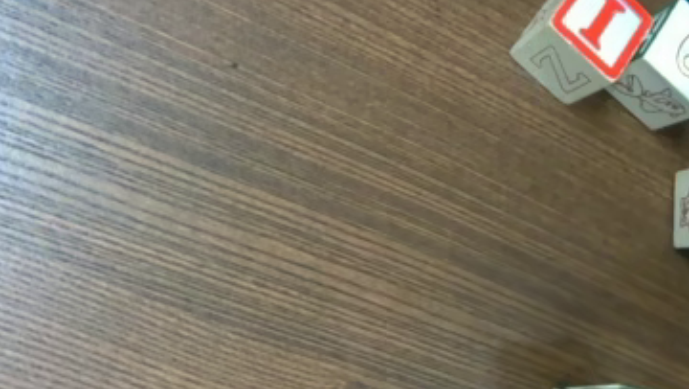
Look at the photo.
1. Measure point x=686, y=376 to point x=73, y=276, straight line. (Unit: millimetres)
214 mm
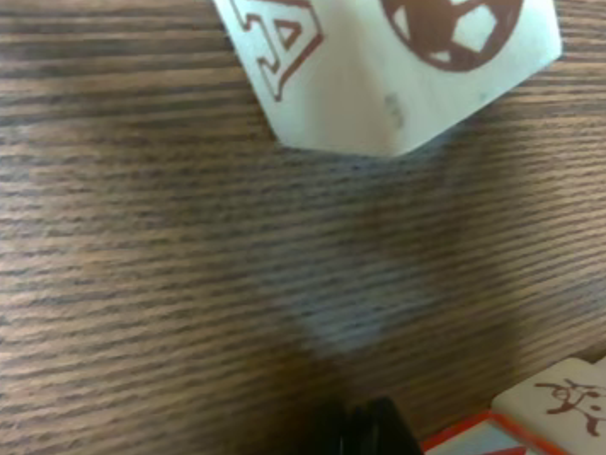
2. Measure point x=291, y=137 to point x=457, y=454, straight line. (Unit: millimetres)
68 mm
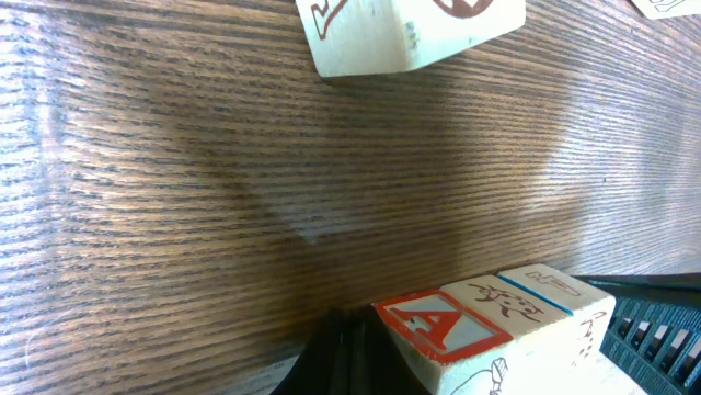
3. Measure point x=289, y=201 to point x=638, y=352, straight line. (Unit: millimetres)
146 mm
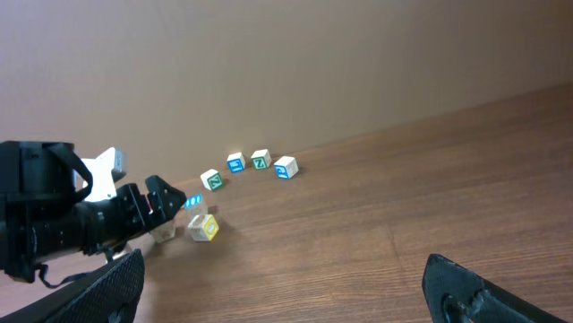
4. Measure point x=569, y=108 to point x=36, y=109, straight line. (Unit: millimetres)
1008 mm
